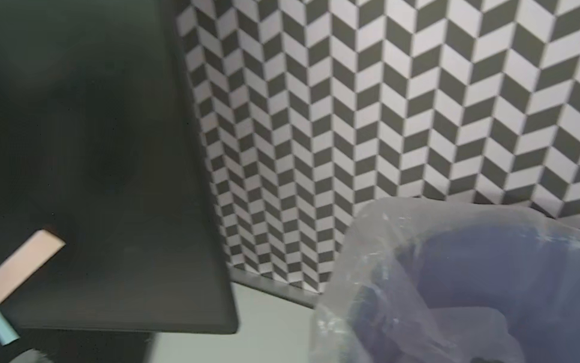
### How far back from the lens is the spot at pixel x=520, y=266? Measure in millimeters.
About 327 mm from the camera.

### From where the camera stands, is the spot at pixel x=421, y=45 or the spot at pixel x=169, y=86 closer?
Pretty sure it's the spot at pixel x=169, y=86.

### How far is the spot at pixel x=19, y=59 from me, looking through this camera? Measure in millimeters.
Roughly 233 mm from the viewpoint.

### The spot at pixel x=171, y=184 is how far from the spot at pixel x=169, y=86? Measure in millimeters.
Around 65 mm, point to point.

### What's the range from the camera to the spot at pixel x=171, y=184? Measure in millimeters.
It's roughly 268 mm from the lens.

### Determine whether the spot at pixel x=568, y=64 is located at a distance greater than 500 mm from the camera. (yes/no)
no

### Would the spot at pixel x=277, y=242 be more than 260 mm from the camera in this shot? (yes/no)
yes

